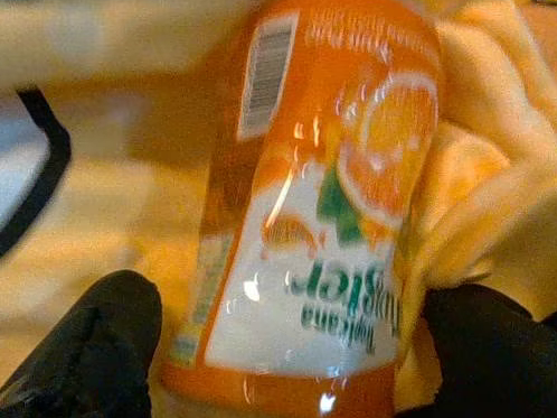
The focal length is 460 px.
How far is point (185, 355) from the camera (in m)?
0.09
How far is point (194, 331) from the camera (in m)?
0.09
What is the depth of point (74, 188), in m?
0.11
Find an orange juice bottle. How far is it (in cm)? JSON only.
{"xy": [288, 340], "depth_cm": 8.1}
